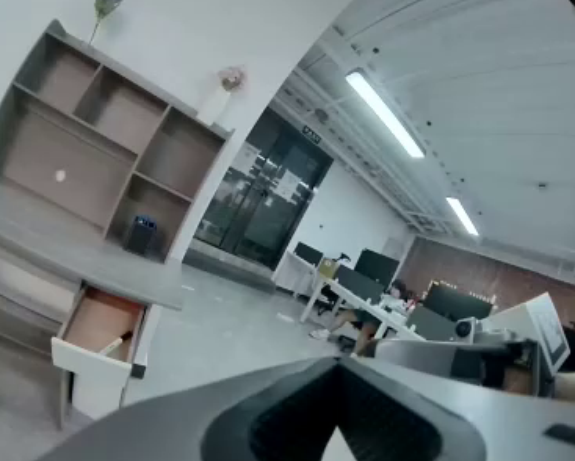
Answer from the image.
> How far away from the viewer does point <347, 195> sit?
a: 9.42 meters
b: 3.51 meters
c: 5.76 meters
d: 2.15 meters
b
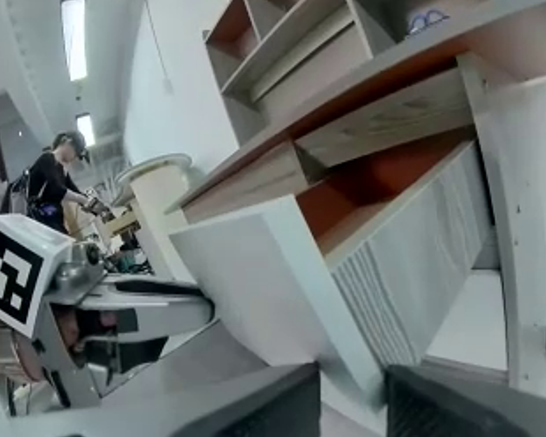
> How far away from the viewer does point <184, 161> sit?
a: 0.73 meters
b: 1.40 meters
b
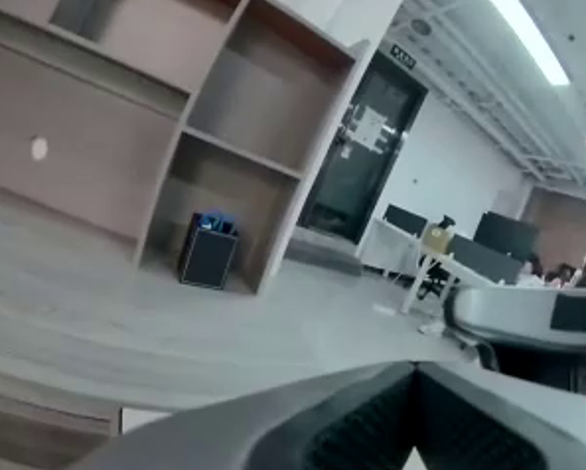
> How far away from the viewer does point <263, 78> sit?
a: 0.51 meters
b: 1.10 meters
a
